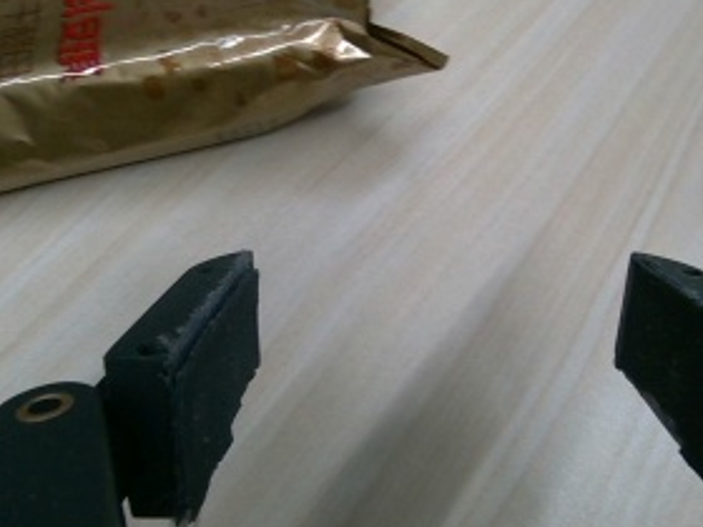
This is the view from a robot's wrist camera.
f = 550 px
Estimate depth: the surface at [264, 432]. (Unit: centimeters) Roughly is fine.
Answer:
about 13 centimeters
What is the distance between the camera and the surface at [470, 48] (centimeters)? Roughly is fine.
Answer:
about 18 centimeters
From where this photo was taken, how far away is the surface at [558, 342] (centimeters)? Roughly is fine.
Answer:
about 14 centimeters
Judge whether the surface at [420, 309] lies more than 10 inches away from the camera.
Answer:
no
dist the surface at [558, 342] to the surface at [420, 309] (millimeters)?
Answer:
about 38 millimeters
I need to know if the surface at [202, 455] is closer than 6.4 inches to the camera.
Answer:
yes
